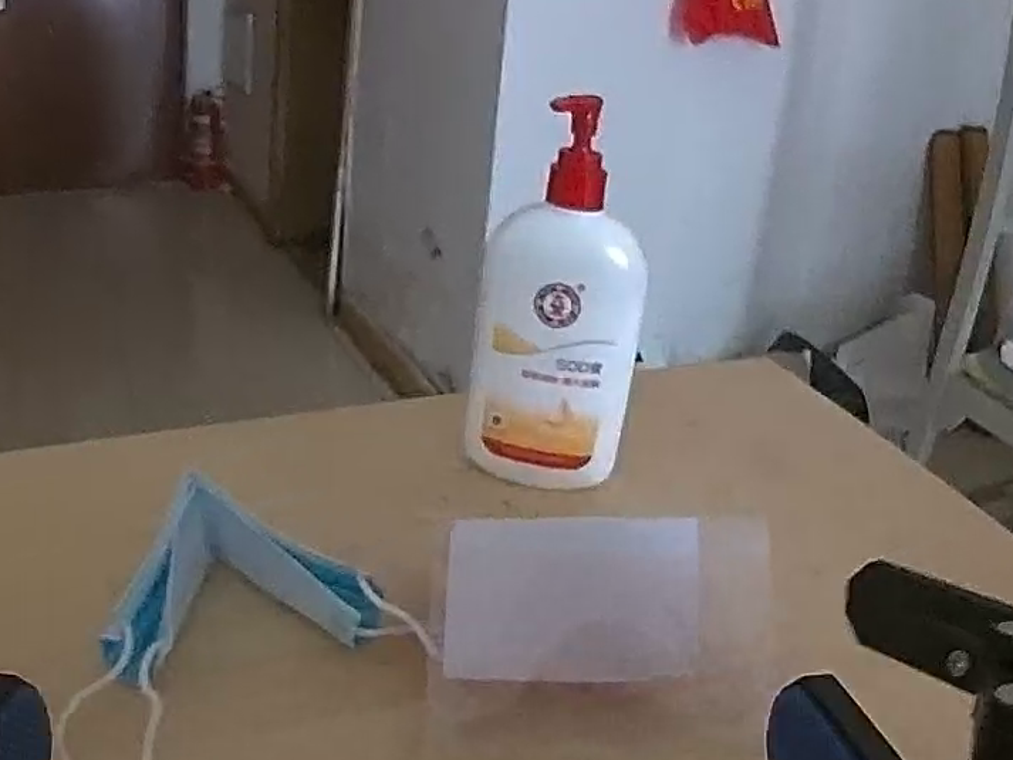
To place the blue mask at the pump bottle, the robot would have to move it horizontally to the right in the image.
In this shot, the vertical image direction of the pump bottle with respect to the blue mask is up.
